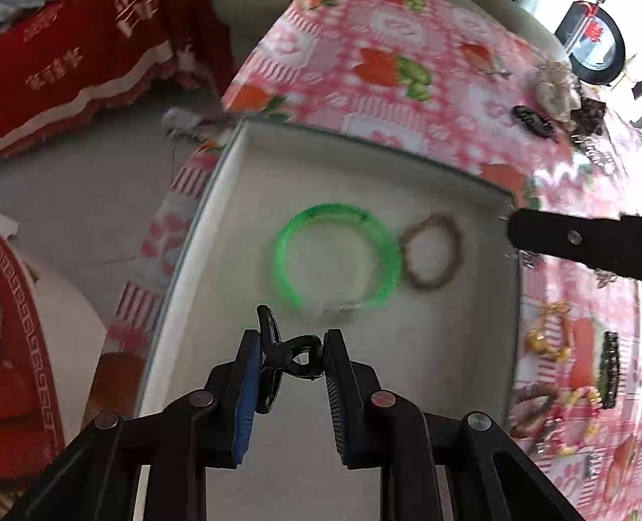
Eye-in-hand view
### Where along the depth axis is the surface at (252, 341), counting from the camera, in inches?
~4.3 in

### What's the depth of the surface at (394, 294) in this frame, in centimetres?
~19.9 cm

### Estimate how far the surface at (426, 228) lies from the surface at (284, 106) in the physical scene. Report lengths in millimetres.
~158 mm

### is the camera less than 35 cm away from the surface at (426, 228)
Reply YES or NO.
YES

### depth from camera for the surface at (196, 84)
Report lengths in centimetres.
~76.6 cm

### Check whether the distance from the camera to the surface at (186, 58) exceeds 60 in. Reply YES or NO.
NO

